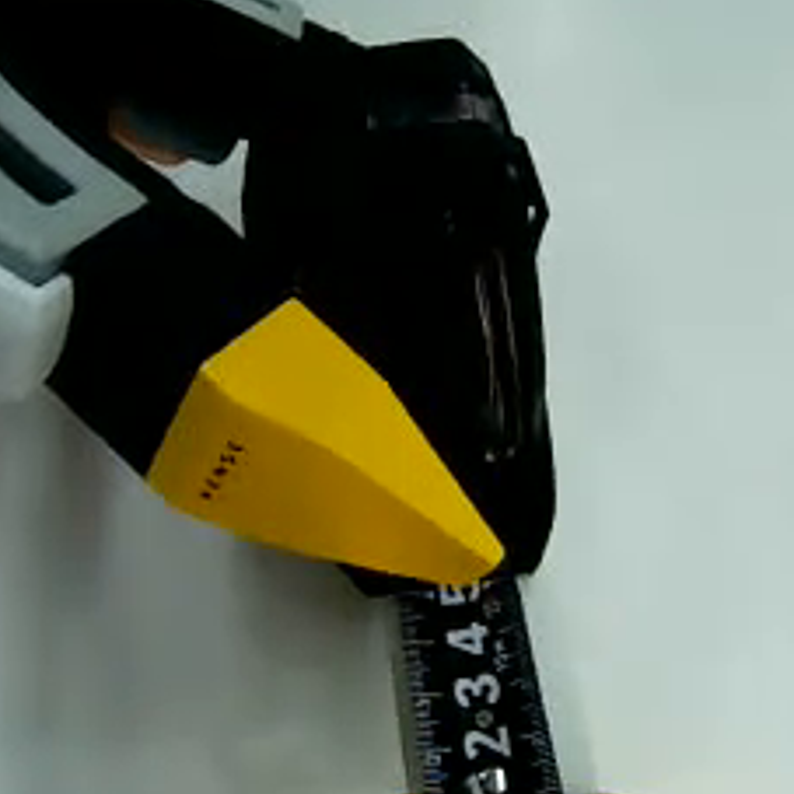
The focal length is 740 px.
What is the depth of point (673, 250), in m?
0.21
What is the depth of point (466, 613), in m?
0.14
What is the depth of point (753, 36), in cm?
29.6
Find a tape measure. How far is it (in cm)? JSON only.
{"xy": [473, 704], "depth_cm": 12.1}
